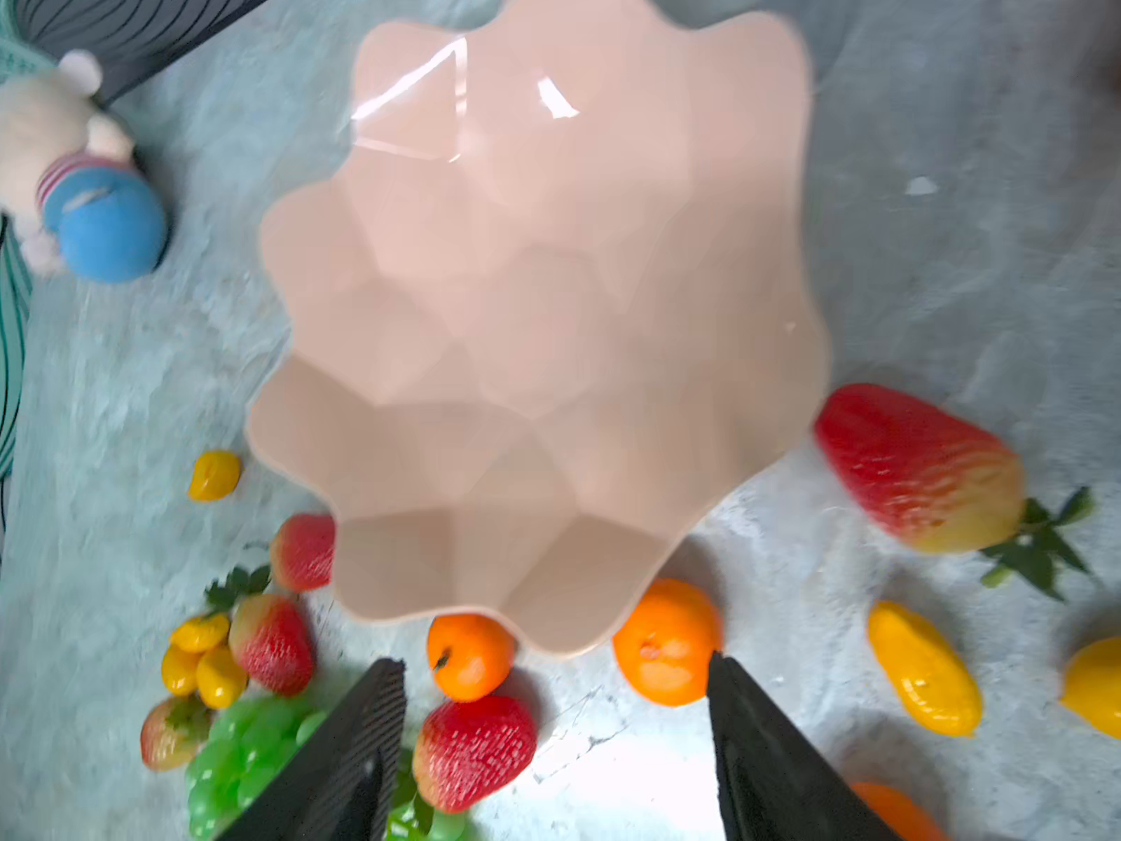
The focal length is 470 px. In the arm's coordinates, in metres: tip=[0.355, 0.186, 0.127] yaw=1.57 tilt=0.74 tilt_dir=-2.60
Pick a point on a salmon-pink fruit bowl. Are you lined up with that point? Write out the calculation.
Salmon-pink fruit bowl: at (535, 328)
Where the gripper would land if lowered straight down: (622, 619)
Offset right in the image ≈ -0.058 m
Offset up in the image ≈ 0.112 m
Image right, in the arm's axes = (cos(yaw), sin(yaw)) = (cos(1.57), sin(1.57)) = (0.001, 1.000)
Image up, in the arm's axes = (-sin(yaw), cos(yaw)) = (-1.000, 0.001)
Move = offset right · image right + offset up · image up = -0.058 · (0.001, 1.000) + 0.112 · (-1.000, 0.001) = (-0.112, -0.058) m
Goal = tip + move = (0.355, 0.186) + (-0.112, -0.058) = (0.243, 0.128) m
Length of the move = √((-0.112)² + (-0.058)²) = 0.126 m
Lined up (within 0.02 m)? 0.126 ≥ 0.02, so no
